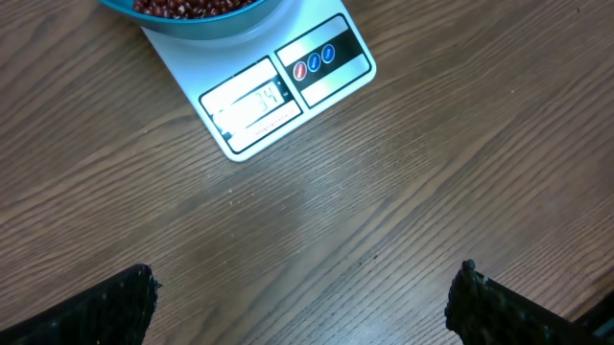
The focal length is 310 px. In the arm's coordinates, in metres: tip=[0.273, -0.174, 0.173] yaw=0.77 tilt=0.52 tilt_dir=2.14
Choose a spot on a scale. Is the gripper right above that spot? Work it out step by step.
Scale: pixel (261, 78)
Spot straight below the gripper: (283, 221)
Gap right in the image ≈ -0.020 m
Gap up in the image ≈ 0.120 m
Image right, in the arm's axes = (cos(yaw), sin(yaw)) = (cos(0.77), sin(0.77)) = (0.718, 0.696)
Image up, in the arm's axes = (-sin(yaw), cos(yaw)) = (-0.696, 0.718)
Move = gap right · image right + gap up · image up = -0.020 · (0.718, 0.696) + 0.120 · (-0.696, 0.718) = (-0.098, 0.072) m
New position = tip + move = (0.273, -0.174) + (-0.098, 0.072) = (0.175, -0.102) m
Distance to move = √((-0.098)² + 0.072²) = 0.122 m
Lined up (within 0.02 m)? 0.122 ≥ 0.02, so no
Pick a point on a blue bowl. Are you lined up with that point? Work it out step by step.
Blue bowl: pixel (221, 27)
Spot straight below the gripper: (283, 221)
Gap right in the image ≈ -0.045 m
Gap up in the image ≈ 0.134 m
Image right, in the arm's axes = (cos(yaw), sin(yaw)) = (cos(0.77), sin(0.77)) = (0.718, 0.696)
Image up, in the arm's axes = (-sin(yaw), cos(yaw)) = (-0.696, 0.718)
Move = gap right · image right + gap up · image up = -0.045 · (0.718, 0.696) + 0.134 · (-0.696, 0.718) = (-0.126, 0.065) m
New position = tip + move = (0.273, -0.174) + (-0.126, 0.065) = (0.147, -0.109) m
Distance to move = √((-0.126)² + 0.065²) = 0.142 m
Lined up (within 0.02 m)? 0.142 ≥ 0.02, so no
